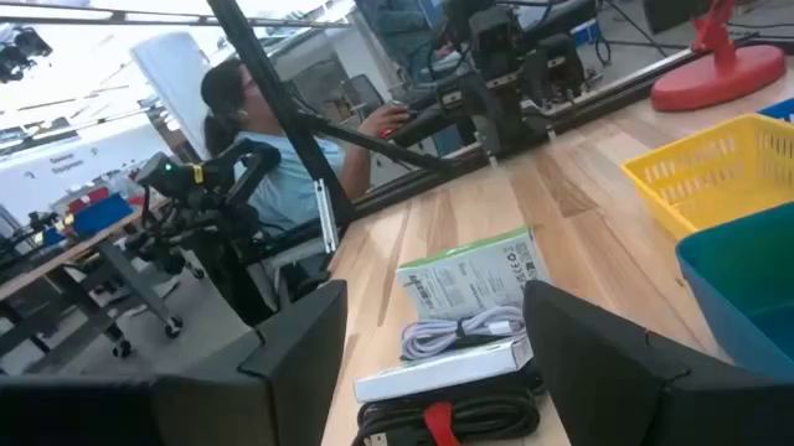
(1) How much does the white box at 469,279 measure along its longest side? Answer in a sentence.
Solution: The span of the white box at 469,279 along its longest direction is 11.2 cm.
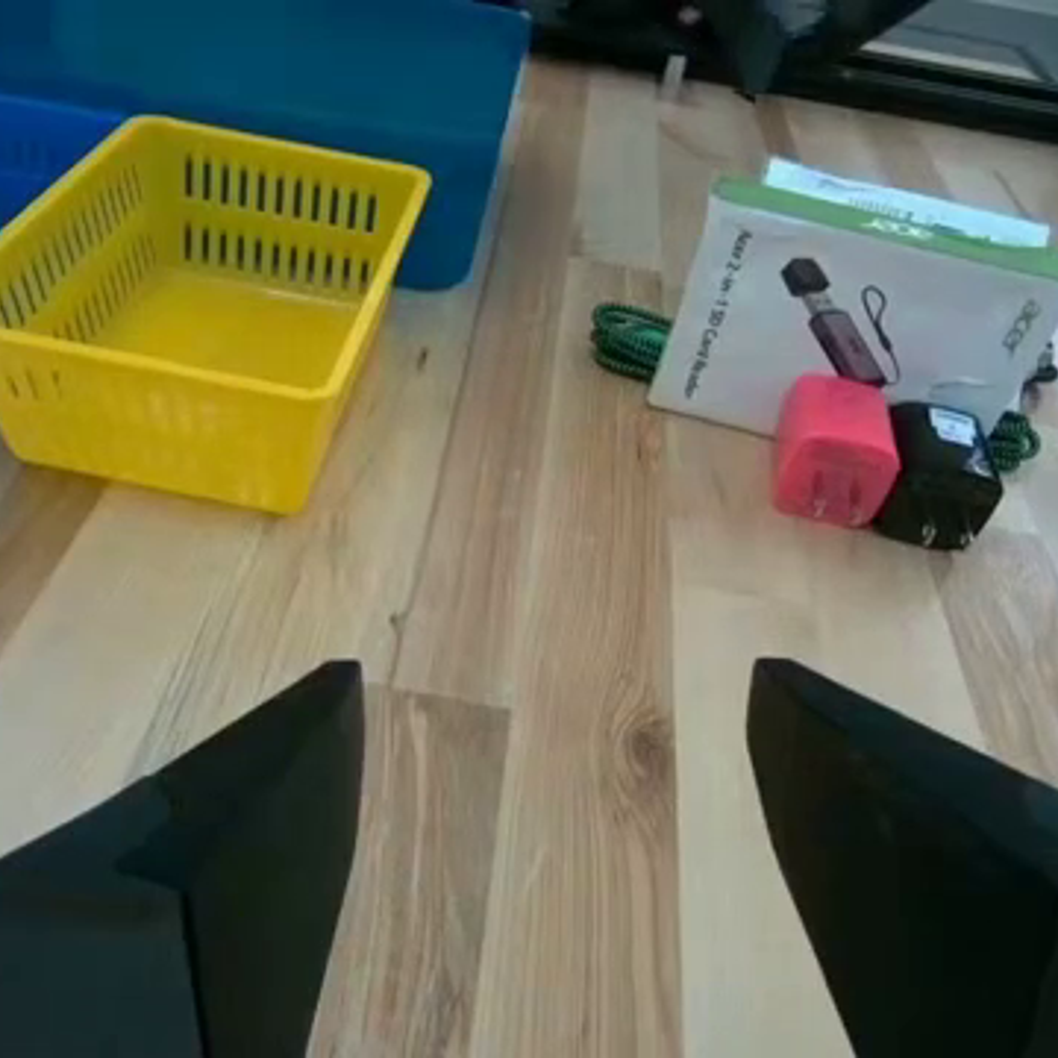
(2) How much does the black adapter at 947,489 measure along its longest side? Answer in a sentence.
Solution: The span of the black adapter at 947,489 along its longest direction is 4.6 cm.
